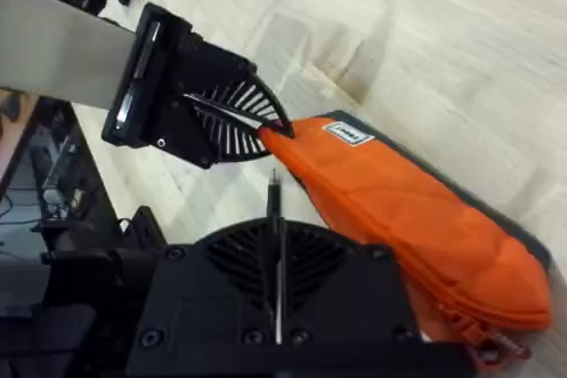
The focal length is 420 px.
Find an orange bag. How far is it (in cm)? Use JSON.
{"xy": [470, 257], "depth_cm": 22.4}
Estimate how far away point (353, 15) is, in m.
0.395
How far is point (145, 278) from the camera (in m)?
0.463
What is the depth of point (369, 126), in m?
0.364
